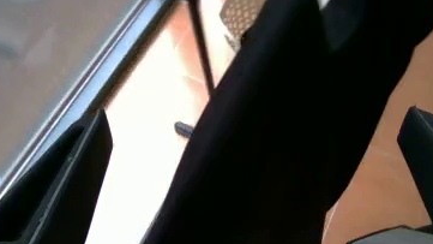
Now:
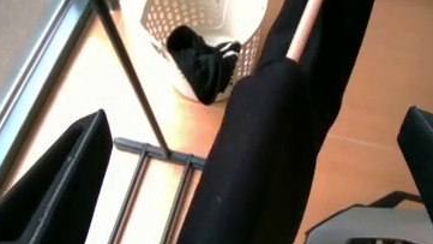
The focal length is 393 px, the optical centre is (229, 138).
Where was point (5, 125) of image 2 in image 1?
[81, 94]
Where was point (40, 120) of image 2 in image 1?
[113, 93]
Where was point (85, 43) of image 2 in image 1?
[164, 29]
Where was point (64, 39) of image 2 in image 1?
[145, 22]
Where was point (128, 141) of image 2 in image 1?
[187, 128]
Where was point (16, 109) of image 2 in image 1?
[90, 83]
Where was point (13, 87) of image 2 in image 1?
[91, 61]
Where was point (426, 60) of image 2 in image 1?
out of view
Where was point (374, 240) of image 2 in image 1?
out of view
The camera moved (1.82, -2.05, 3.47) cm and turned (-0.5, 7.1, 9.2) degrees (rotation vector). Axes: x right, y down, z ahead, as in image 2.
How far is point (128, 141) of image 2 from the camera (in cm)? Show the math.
In image 1: (187, 128)
Lens distortion: small
Corrected for the turn = (187, 128) rotated by (0.5, -7.1, -9.2) degrees = (136, 135)
Shift in x = 136 − 128 = 8 px, too small to triangulate
Depth ≈ 139.0 cm
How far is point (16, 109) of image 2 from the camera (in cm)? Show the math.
In image 1: (90, 83)
Lens distortion: small
Corrected for the turn = (90, 83) rotated by (0.5, -7.1, -9.2) degrees = (25, 105)
Shift in x = 25 − 16 = 9 px, too small to triangulate
Depth ≈ 137.5 cm
